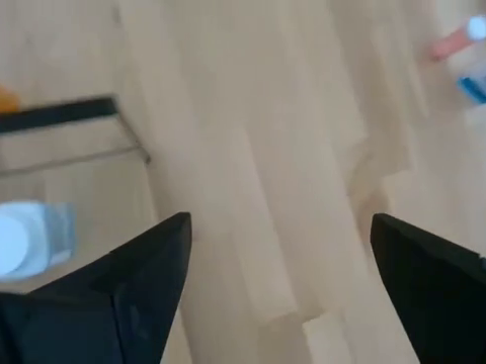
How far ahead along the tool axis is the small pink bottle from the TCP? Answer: Roughly 29.4 centimeters.
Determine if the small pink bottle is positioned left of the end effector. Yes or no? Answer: No
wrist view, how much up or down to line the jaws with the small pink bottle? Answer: Nudge it 8.4 centimeters up.
